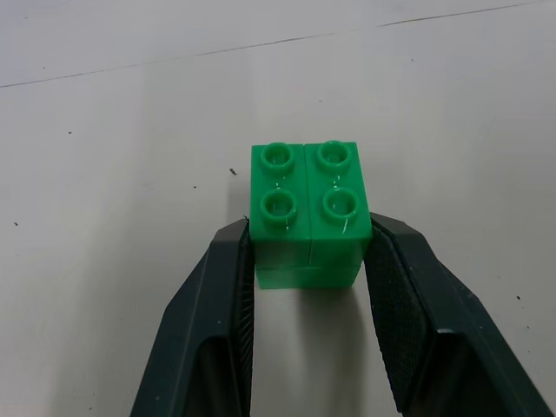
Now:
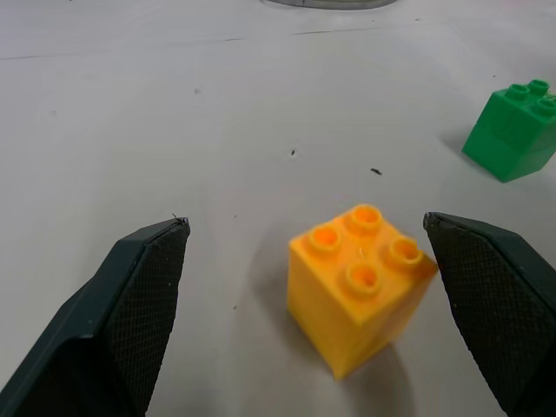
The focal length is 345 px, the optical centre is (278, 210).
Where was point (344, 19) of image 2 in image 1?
out of view
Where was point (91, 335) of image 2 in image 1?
on the gripper
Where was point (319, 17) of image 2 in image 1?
out of view
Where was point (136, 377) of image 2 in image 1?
on the gripper
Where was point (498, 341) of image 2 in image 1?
on the gripper
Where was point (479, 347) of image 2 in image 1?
on the gripper
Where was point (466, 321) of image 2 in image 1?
on the gripper
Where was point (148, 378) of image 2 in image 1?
on the gripper
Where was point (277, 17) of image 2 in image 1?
out of view
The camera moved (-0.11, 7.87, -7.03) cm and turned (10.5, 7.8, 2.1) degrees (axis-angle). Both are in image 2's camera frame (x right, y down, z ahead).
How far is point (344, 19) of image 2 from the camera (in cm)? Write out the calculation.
Same point in image 1: out of view, so can't triangulate
Depth by eye ≈ 33.0 cm
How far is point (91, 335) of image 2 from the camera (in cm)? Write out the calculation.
Same point in image 1: it moves with the camera, so can't triangulate
Depth by eye ≈ 5.4 cm
